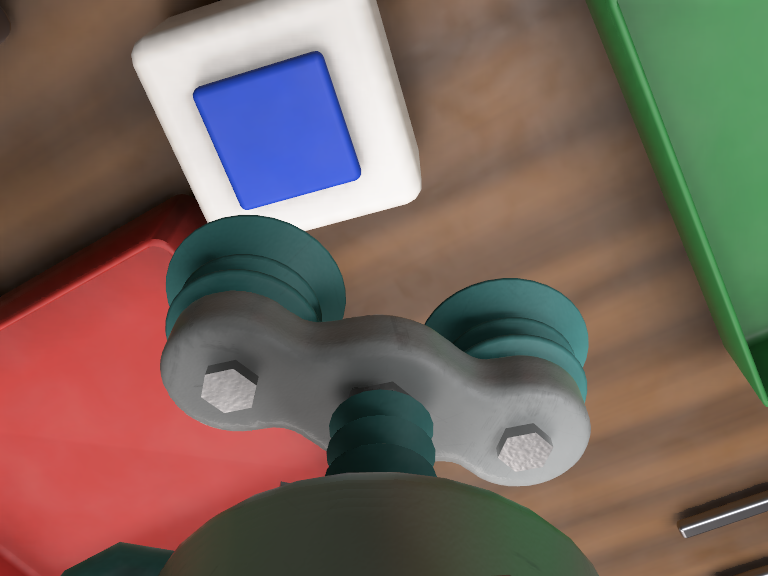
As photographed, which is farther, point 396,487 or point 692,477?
point 692,477

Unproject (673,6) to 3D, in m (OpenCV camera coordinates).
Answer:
(0.117, -0.114, 0.286)

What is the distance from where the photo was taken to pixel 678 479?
16.97 inches

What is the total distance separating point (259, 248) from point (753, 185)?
28.4 centimetres

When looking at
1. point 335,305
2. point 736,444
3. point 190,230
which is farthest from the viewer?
point 736,444

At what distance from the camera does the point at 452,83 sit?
0.306m

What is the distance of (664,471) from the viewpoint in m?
0.428

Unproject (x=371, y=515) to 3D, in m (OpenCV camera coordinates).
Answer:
(-0.001, 0.020, 0.063)

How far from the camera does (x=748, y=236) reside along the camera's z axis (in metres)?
0.341

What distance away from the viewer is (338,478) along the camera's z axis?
67 millimetres

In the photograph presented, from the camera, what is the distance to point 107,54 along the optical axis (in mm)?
300

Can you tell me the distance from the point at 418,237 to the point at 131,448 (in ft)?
0.707

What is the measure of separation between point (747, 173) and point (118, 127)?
28.6 cm

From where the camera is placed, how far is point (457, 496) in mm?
66

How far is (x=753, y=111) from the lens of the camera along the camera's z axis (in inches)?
12.16

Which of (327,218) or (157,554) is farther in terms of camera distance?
(327,218)

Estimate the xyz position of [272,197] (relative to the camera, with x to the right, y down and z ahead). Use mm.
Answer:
(-43, -35, 271)

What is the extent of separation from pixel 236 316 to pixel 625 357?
1.047 feet

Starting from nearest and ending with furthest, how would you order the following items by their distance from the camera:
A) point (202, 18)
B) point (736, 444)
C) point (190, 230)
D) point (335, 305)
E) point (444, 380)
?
point (444, 380)
point (335, 305)
point (202, 18)
point (190, 230)
point (736, 444)

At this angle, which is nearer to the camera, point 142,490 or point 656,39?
point 656,39

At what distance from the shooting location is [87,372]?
38.6 centimetres

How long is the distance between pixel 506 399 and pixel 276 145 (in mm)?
175

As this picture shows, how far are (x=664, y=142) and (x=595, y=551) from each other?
305 mm
